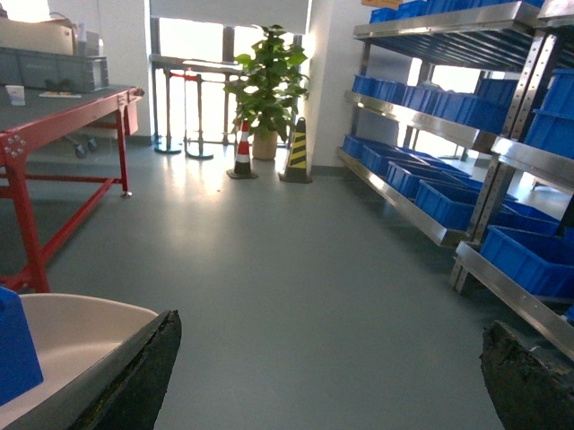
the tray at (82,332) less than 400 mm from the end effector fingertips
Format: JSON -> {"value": true}
